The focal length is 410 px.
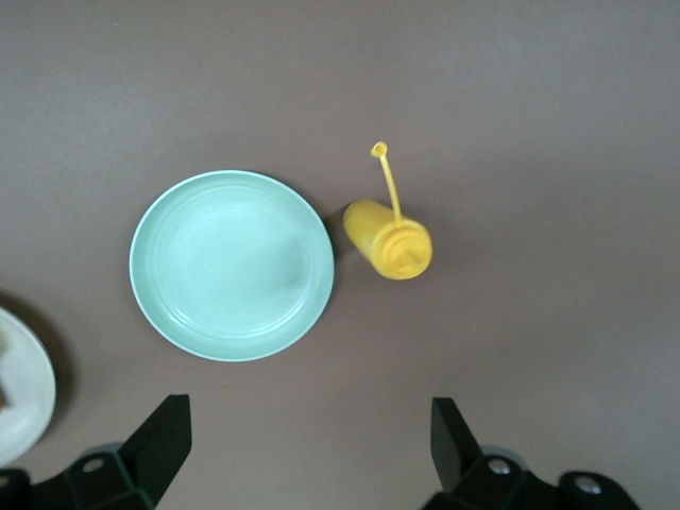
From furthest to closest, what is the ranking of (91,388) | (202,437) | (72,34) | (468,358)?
1. (468,358)
2. (202,437)
3. (91,388)
4. (72,34)

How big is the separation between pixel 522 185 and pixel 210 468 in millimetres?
494

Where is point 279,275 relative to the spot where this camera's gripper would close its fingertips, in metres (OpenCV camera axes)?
(-0.056, -0.040, 0.276)

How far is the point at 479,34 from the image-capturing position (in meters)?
0.422

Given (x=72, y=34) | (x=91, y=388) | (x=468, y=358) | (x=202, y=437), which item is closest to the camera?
(x=72, y=34)

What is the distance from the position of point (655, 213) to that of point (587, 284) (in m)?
0.122

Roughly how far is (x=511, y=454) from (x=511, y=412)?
0.068m

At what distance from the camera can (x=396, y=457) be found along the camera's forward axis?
1.744ft

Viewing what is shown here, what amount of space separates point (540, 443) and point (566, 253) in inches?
10.76

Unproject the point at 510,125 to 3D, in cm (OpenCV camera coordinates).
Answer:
(18.5, -14.4, 45.1)

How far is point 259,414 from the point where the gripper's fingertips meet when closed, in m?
0.353

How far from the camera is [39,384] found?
419 mm

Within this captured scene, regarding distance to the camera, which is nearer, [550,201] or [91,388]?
[91,388]

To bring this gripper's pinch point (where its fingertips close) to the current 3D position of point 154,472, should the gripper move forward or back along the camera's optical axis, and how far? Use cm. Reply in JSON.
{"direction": "back", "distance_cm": 4.3}

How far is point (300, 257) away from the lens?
43.7 cm

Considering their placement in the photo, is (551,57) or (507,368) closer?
(551,57)

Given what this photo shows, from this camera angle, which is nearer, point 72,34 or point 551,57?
point 72,34

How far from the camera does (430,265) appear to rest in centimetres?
47.3

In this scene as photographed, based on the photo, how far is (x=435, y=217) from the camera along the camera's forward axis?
1.508 feet

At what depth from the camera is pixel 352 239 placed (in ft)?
1.351

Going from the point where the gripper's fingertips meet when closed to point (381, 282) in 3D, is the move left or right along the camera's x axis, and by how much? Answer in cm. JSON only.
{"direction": "right", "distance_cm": 5.6}

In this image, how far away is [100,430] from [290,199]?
1.096ft

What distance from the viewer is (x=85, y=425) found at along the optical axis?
1.467ft

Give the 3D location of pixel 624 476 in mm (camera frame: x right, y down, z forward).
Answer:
(424, 331, 614)

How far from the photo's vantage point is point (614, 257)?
51.7 centimetres

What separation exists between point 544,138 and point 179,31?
1.297 ft

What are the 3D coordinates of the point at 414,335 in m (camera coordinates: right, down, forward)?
(0.087, 0.094, 0.492)
